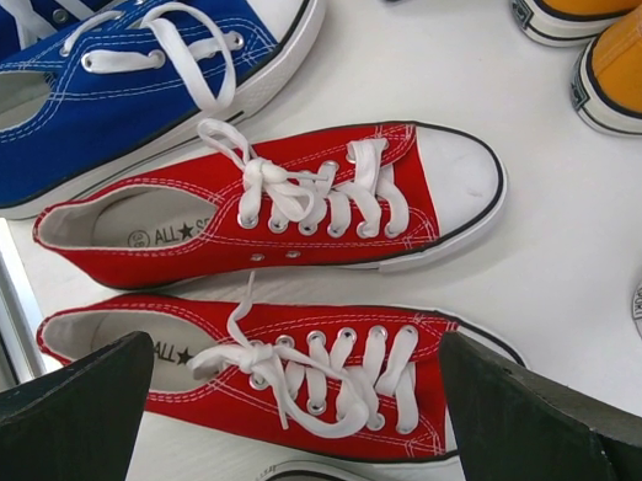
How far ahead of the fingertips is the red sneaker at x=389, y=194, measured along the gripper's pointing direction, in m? 0.118 m
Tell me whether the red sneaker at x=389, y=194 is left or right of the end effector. right
